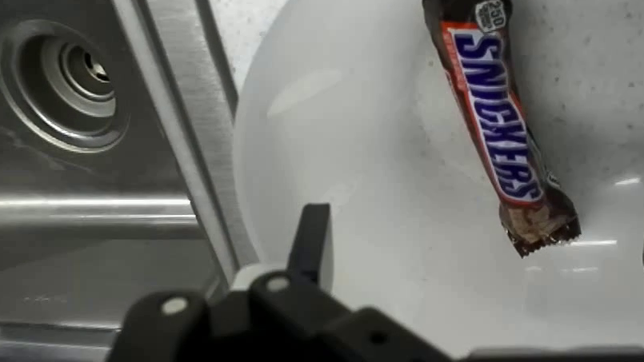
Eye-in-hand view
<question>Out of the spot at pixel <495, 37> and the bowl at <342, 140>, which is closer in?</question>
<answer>The spot at pixel <495, 37>.</answer>
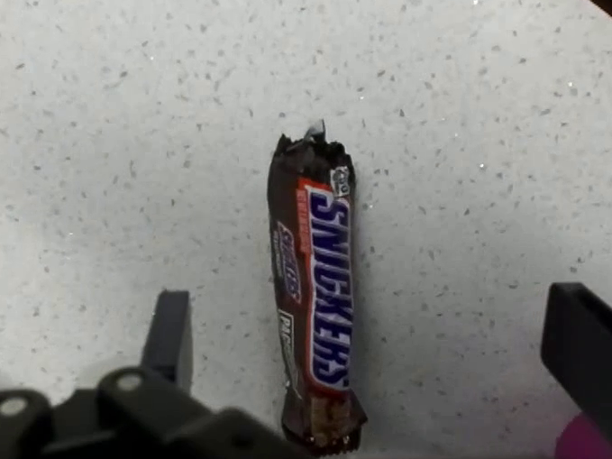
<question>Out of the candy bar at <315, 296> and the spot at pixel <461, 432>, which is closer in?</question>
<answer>The candy bar at <315, 296>.</answer>
